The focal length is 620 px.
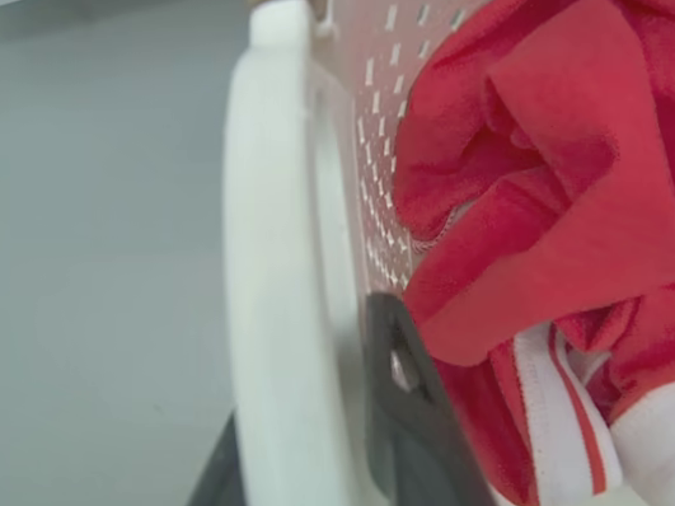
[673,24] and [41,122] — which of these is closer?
[673,24]

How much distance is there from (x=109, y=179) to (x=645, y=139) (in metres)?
0.214

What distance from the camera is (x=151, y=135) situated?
27.1cm

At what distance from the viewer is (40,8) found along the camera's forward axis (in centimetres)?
28.1

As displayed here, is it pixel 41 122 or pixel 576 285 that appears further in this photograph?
pixel 41 122

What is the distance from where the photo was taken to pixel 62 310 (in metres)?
0.269

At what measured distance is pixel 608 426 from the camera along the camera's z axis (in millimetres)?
171

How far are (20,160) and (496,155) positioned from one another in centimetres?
21.2

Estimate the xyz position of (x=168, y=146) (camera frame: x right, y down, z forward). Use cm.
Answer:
(-7.2, -4.5, 27.0)

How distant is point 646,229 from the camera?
13.7 cm

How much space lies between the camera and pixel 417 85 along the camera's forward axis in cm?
16.6

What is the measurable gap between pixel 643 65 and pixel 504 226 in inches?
1.88

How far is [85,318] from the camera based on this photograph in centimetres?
26.7

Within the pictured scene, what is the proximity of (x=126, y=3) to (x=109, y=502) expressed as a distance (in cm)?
21.6

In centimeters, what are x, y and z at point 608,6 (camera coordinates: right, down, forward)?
(6.2, -5.6, 14.3)

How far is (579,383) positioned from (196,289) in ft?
0.518

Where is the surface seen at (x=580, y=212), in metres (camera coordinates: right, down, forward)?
(0.054, -0.009, 0.138)

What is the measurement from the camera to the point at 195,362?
0.260m

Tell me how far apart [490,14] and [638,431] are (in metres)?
0.117

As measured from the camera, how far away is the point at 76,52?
27.7cm
